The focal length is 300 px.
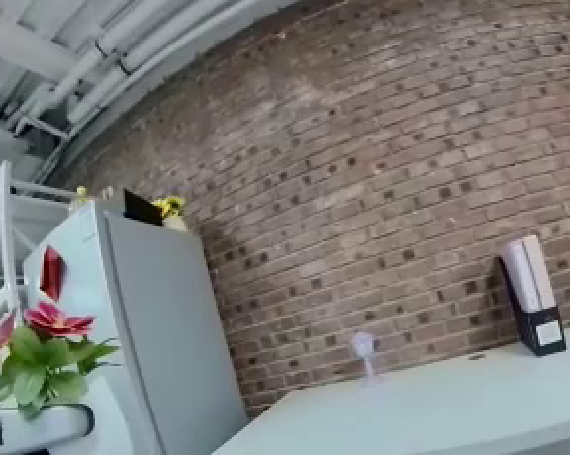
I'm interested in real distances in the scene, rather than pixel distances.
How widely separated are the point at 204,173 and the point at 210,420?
1120 millimetres

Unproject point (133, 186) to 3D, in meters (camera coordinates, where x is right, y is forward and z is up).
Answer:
(-0.865, 1.694, 0.266)

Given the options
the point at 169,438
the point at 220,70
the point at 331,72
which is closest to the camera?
the point at 169,438

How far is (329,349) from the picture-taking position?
108.3cm

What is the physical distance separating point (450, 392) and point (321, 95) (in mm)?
1237

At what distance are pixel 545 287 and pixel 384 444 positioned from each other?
61.4cm

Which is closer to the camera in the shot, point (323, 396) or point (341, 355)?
point (323, 396)

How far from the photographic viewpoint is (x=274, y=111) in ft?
4.609

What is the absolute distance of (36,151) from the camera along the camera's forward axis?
6.088ft

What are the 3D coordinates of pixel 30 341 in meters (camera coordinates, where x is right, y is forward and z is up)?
(-0.185, 0.168, -0.068)

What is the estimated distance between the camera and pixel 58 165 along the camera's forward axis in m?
2.150

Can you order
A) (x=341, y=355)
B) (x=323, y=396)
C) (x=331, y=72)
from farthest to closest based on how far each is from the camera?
1. (x=331, y=72)
2. (x=341, y=355)
3. (x=323, y=396)

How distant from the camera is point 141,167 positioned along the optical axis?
1698 millimetres

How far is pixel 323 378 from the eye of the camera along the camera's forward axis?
1.064 metres

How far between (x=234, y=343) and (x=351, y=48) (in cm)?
142.0

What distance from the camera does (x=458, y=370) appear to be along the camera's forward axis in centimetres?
74.6

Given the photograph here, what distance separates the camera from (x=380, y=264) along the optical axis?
3.556 ft

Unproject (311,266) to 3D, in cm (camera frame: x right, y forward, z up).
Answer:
(10.6, 118.4, -15.0)

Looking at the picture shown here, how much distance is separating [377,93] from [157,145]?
1.163 m

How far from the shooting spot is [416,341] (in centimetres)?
97.0

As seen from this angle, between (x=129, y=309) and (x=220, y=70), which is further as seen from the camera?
(x=220, y=70)

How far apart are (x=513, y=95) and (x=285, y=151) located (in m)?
0.947

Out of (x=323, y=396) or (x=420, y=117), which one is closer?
(x=323, y=396)
